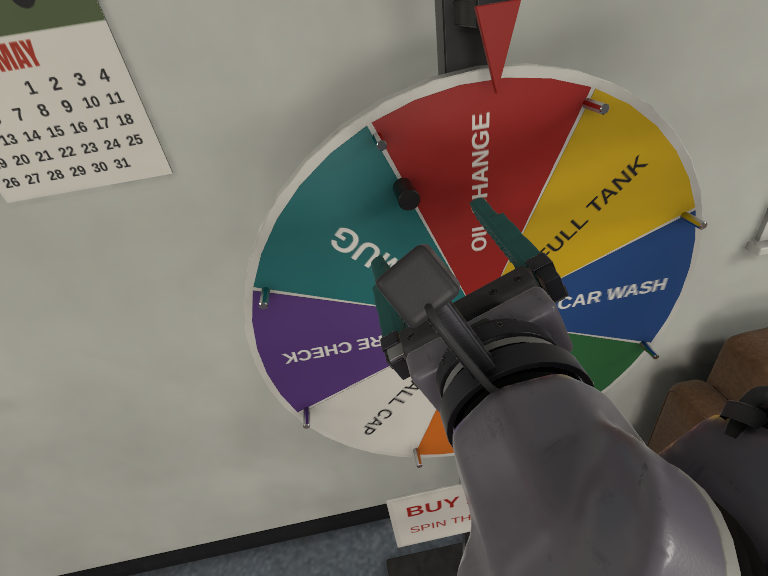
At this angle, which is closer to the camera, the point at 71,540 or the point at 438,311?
the point at 438,311

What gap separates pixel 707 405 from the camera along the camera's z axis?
1125 millimetres

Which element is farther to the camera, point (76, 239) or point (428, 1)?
point (76, 239)

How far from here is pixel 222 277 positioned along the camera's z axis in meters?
0.908

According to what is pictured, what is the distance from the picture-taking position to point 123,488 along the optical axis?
125.7 centimetres

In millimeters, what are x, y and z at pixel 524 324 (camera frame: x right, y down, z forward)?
(66, 17, 195)

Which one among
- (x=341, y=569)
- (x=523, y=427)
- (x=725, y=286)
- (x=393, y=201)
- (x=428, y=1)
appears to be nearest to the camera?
(x=523, y=427)

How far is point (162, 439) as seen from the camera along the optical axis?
45.82 inches

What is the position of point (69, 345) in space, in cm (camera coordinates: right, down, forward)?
(-72.0, 13.2, 94.8)

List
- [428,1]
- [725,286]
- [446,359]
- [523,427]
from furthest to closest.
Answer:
1. [725,286]
2. [428,1]
3. [446,359]
4. [523,427]

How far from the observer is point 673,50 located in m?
0.782

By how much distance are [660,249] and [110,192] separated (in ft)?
2.980

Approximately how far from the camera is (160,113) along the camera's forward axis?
715 millimetres

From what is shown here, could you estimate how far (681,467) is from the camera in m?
0.150

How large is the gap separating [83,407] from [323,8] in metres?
1.081

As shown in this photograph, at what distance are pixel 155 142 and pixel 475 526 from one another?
0.805 m

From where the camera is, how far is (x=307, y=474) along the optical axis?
135.5 cm

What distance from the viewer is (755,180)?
3.190ft

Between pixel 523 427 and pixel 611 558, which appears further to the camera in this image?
pixel 523 427

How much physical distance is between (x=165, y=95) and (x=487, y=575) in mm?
811

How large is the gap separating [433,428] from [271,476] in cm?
88.7

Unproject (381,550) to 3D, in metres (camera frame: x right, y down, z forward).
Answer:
(-0.009, 0.945, 1.490)

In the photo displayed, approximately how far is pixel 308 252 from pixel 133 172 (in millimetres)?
510
